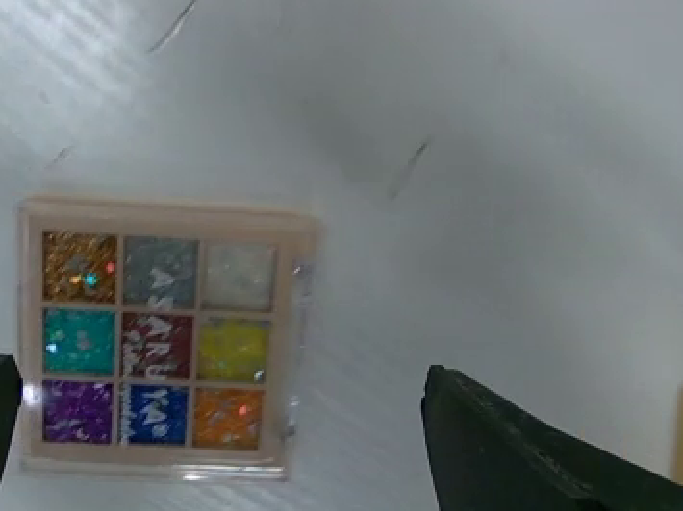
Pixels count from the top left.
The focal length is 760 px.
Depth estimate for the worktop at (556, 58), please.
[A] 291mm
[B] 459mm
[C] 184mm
C
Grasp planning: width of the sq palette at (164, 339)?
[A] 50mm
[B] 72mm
B
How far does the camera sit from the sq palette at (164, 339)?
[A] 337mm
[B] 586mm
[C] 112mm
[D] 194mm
D
